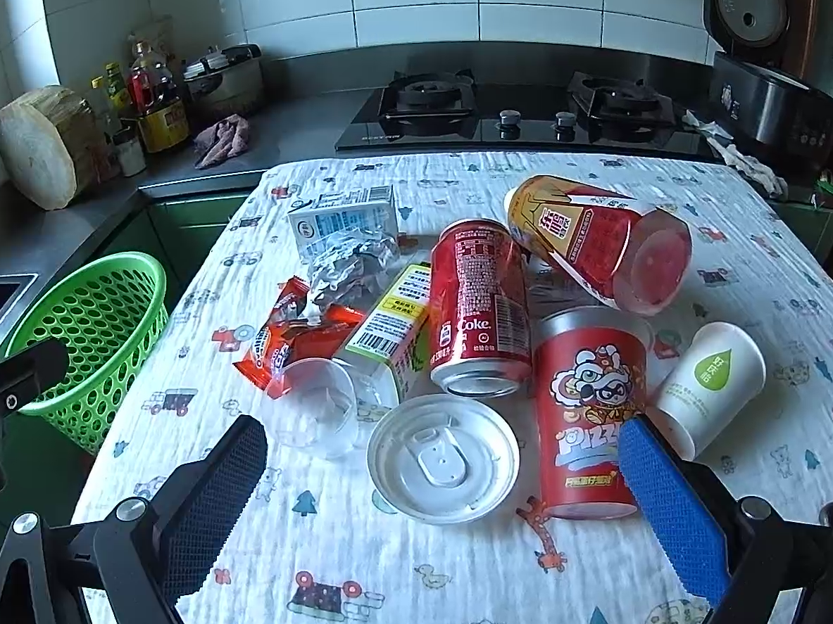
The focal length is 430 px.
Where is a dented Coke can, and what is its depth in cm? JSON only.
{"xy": [480, 308], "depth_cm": 25.6}
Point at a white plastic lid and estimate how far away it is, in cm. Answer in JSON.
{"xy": [443, 459], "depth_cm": 26.5}
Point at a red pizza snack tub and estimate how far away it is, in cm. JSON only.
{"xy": [588, 417], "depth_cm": 21.8}
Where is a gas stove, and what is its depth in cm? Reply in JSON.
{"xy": [510, 111], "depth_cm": 74.6}
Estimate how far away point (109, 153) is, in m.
0.690
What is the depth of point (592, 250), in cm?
24.1
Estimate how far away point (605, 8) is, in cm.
87.3
